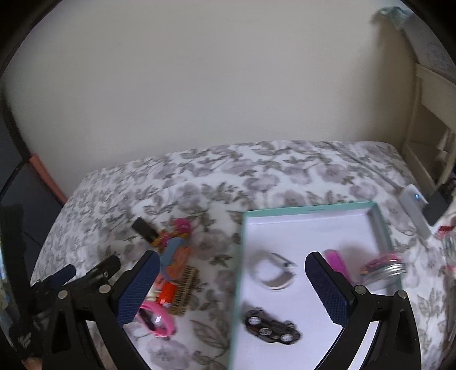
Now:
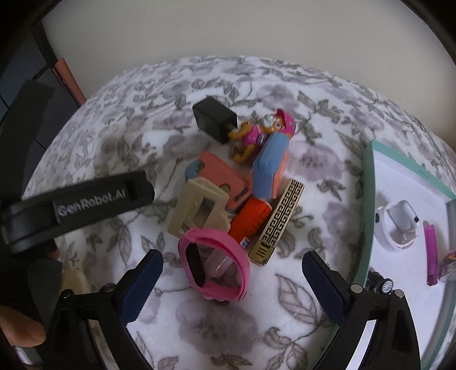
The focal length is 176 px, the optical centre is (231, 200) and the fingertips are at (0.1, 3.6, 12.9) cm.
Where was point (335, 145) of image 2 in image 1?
[225, 225]
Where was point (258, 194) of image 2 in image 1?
[167, 279]
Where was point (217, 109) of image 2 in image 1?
[143, 227]
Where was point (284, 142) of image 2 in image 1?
[175, 245]
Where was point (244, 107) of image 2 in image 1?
[166, 213]
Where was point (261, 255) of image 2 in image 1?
[178, 311]
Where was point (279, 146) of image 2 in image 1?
[169, 250]
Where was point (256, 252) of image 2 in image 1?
[175, 310]
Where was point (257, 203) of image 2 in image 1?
[168, 284]
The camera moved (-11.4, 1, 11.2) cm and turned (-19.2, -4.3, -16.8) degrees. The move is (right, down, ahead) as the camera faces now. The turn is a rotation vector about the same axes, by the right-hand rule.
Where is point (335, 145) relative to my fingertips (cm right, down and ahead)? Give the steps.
Same point in image 1: (225, 225)
Lens distortion: too large to triangulate
Depth by eye ≈ 18.3 cm
Right of the camera ≈ 12.9 cm
Down from the camera ≈ -6.8 cm
Offset = (right, down, depth) − fingertips = (12.9, -6.8, 18.3) − (0.1, 3.6, 12.9) = (12.8, -10.4, 5.4) cm
Would the fingertips close on that exact spot? no
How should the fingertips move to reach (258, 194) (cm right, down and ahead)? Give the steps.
Same point in image 1: (167, 279)
Lens distortion: too large to triangulate
Depth by eye ≈ 13.9 cm
Right of the camera = (x − centre x) × depth / focal length = (258 − 231) × 13.9 / 176 = 2.1 cm
Down from the camera = (y − centre y) × depth / focal length = (194 − 200) × 13.9 / 176 = -0.5 cm
Offset = (right, down, depth) − fingertips = (2.1, -0.5, 13.9) − (0.1, 3.6, 12.9) = (2.0, -4.1, 1.0) cm
Would the fingertips close on that exact spot? no
